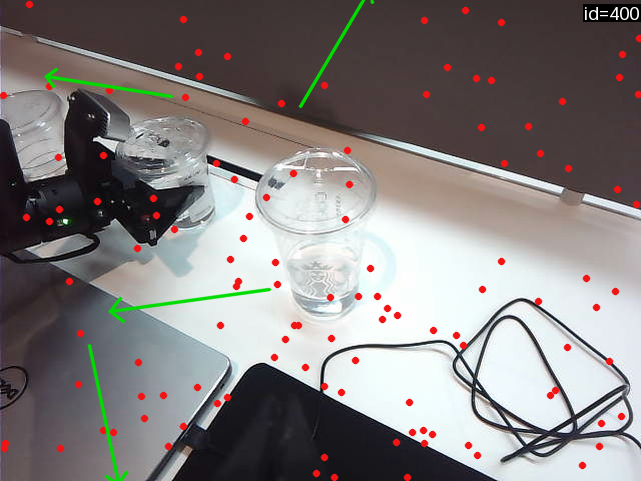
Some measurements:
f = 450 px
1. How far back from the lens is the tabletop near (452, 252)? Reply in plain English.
Measured from the camera, the tabletop near (452, 252) is 19.4 inches away.
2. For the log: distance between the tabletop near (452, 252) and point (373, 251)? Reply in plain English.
The tabletop near (452, 252) and point (373, 251) sit about 3.3 inches from each other.
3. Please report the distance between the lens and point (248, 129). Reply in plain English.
From where the picture was taken, point (248, 129) is about 26.3 inches away.
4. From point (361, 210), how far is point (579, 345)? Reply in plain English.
The actual distance between point (361, 210) and point (579, 345) is close to 9.6 inches.
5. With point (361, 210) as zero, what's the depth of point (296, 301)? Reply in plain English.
Along the viewing axis, point (296, 301) lies beyond point (361, 210) by 4.1 inches.
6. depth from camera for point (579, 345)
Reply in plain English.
From the lens, point (579, 345) is about 16.2 inches away.
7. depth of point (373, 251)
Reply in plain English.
Measured from the camera, point (373, 251) is 19.7 inches away.
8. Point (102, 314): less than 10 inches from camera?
No.
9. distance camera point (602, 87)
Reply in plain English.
The distance from the camera to point (602, 87) is 16.6 inches.
